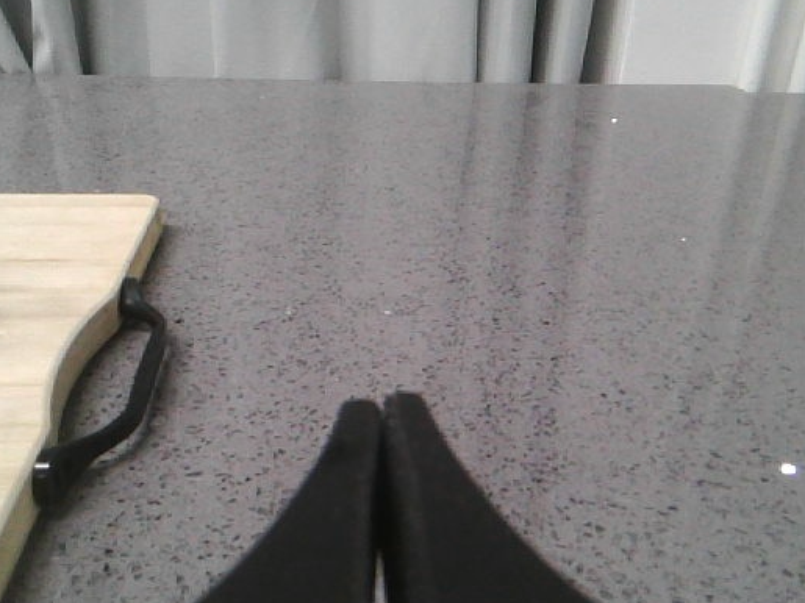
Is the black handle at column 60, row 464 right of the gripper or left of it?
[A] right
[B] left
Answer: B
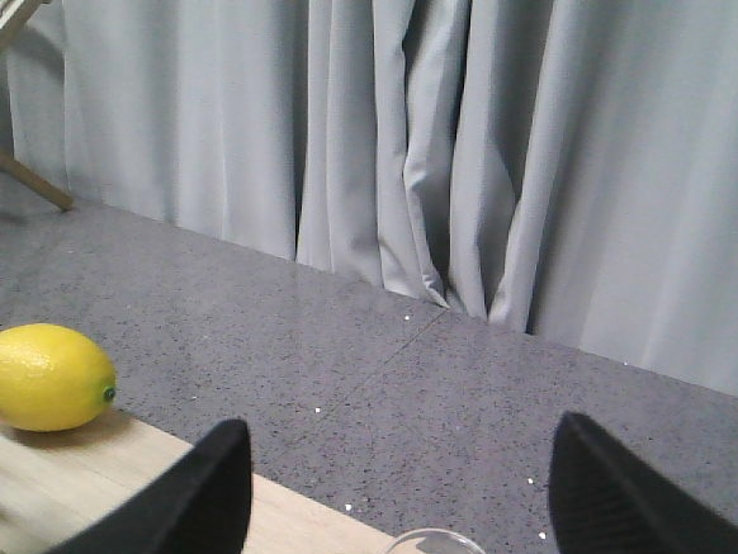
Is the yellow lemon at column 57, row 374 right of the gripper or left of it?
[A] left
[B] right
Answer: A
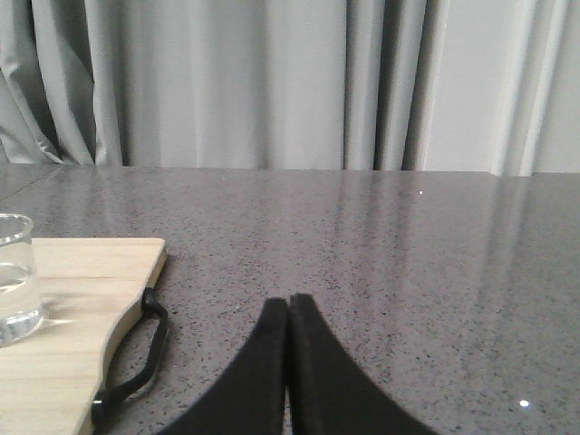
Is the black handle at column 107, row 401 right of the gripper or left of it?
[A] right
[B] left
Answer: B
